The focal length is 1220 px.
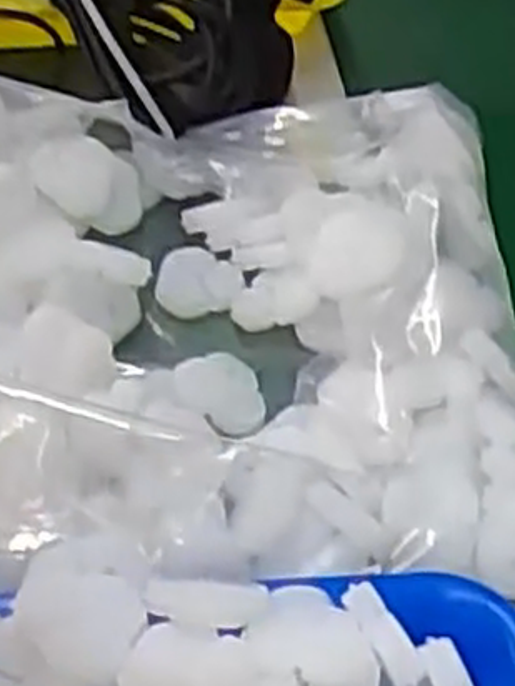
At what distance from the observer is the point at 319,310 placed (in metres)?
0.50

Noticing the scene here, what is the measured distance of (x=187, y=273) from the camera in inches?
20.87

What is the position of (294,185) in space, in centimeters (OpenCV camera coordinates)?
(1.5, -6.6, 52.6)

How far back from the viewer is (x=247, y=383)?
47.6cm

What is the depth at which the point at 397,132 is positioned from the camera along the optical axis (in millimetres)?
548

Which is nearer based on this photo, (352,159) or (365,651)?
(365,651)

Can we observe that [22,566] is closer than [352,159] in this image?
Yes

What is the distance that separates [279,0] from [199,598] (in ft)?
1.22

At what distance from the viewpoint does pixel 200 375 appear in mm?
475

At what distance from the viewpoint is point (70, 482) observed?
0.38 meters

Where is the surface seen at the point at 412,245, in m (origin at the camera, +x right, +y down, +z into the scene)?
(0.062, -0.038, 0.498)

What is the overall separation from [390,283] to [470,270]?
4.9cm

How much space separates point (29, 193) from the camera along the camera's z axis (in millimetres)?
527

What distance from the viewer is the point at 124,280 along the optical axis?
0.49 metres

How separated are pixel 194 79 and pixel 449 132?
0.387 ft

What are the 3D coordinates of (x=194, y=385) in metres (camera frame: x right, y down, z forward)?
(-0.025, 0.017, 0.473)

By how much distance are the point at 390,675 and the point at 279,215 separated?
22.9 cm

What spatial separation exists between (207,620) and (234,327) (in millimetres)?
187

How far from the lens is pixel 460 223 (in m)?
0.53

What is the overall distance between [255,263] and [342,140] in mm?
75
